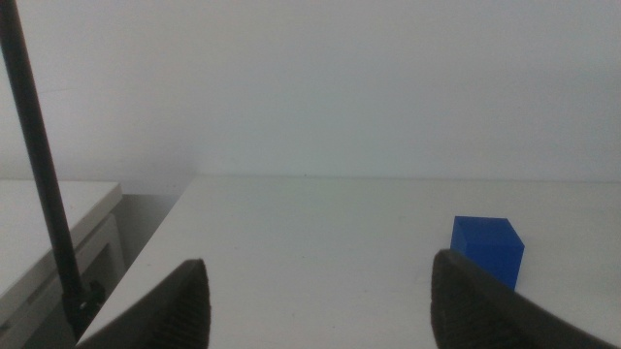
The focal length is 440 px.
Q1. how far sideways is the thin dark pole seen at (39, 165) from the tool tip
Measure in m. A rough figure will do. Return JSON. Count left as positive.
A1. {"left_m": 0.27}

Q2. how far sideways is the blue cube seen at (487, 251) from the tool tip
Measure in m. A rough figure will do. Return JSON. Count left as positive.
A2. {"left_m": -0.15}

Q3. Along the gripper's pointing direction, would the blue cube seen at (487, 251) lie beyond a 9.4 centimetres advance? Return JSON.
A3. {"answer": true}

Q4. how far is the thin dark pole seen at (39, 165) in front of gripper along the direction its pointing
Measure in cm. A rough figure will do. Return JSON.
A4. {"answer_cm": 31}

